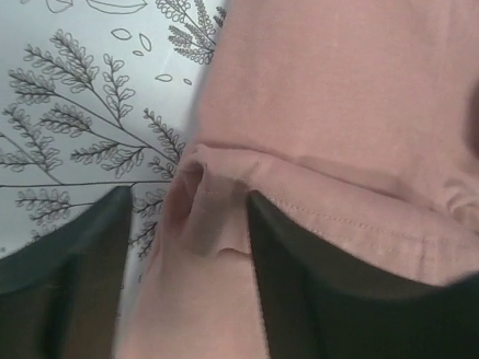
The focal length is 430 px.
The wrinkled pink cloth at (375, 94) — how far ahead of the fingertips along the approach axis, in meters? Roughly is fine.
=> 0.04 m
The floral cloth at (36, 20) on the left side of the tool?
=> yes
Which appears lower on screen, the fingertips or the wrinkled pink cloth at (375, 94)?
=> the fingertips
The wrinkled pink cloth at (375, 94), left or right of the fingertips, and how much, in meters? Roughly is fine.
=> right 0.07 m
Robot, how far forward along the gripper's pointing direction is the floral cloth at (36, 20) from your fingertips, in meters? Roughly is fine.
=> 0.04 m
